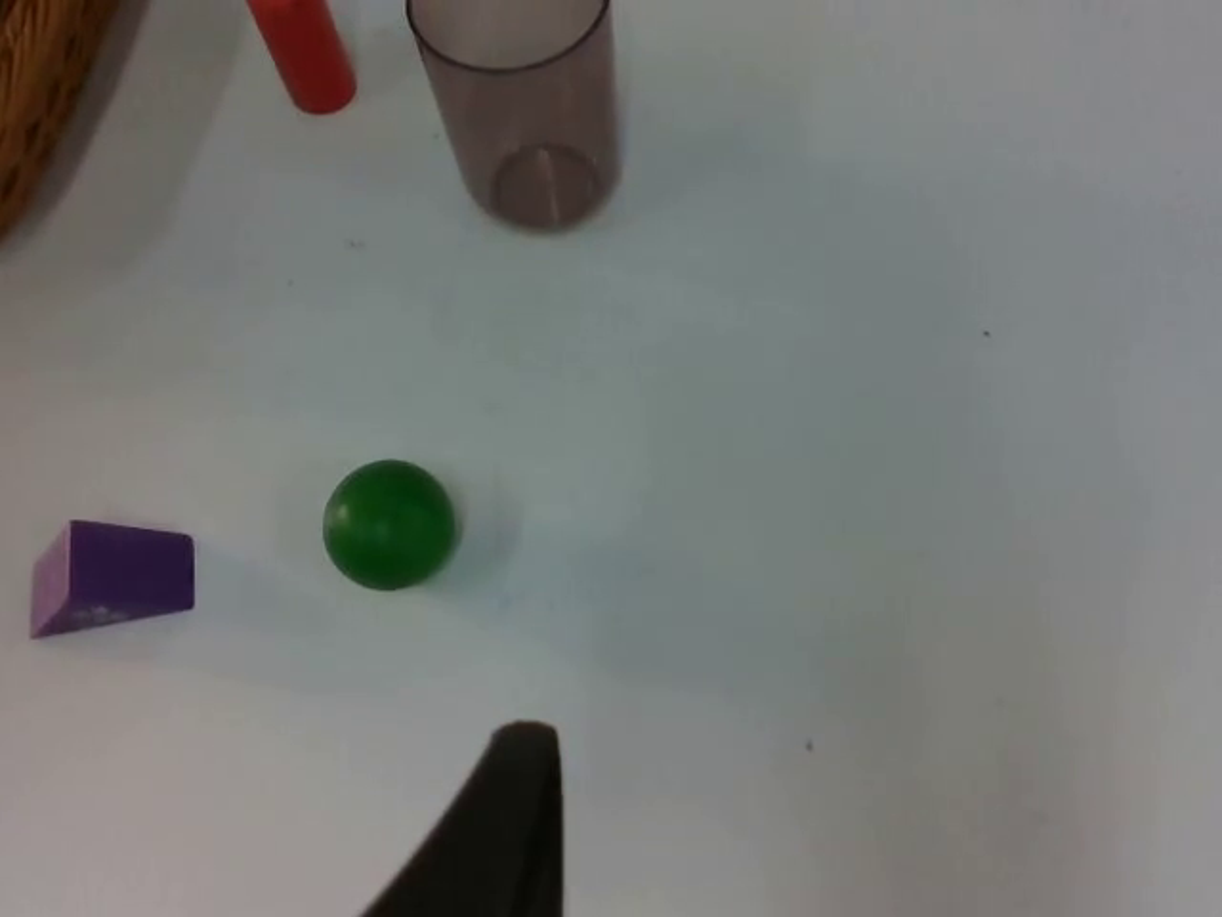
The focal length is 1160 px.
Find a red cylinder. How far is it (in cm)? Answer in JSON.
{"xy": [302, 54], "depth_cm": 47.5}
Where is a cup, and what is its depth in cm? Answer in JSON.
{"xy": [520, 106], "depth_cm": 39.6}
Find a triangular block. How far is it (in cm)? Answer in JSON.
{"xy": [113, 579], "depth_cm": 39.5}
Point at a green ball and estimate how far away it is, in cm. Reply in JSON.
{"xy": [392, 526], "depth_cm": 38.3}
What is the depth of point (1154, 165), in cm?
46.5
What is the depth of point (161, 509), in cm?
43.2
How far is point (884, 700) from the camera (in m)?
0.384
